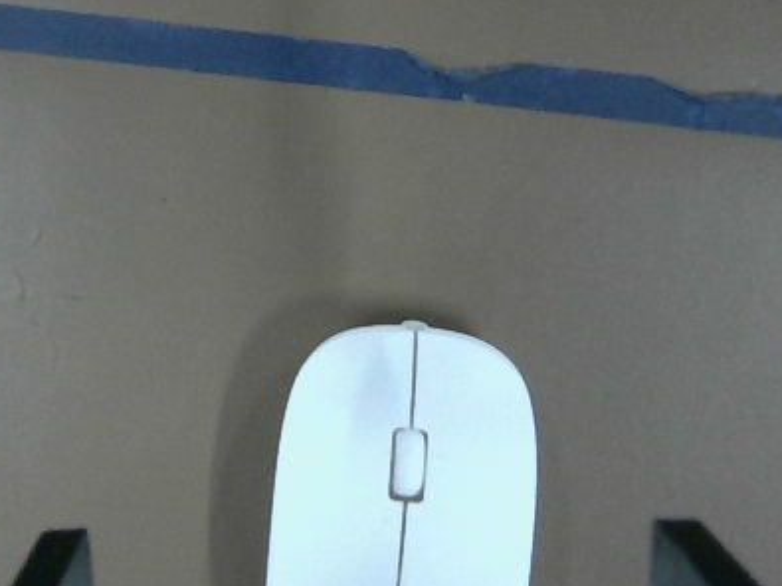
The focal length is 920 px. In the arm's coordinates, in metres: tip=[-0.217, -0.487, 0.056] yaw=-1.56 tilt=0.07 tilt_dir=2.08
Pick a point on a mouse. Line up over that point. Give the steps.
Mouse: pixel (404, 460)
Going straight down, the gripper lands at: (362, 456)
Gap right in the image ≈ 0.009 m
Gap up in the image ≈ 0.000 m
Image right, in the arm's axes = (cos(yaw), sin(yaw)) = (cos(-1.56), sin(-1.56)) = (0.011, -1.000)
Image up, in the arm's axes = (-sin(yaw), cos(yaw)) = (1.000, 0.011)
Move = gap right * image right + gap up * image up = 0.009 * (0.011, -1.000) + 0.000 * (1.000, 0.011) = (0.000, -0.009) m
New position = tip + move = (-0.217, -0.487) + (0.000, -0.009) = (-0.217, -0.496) m
Distance to move = sqrt(0.000^2 + (-0.009)^2) = 0.009 m
Lined up before the move (within 0.02 m)? 0.009 < 0.02, so yes
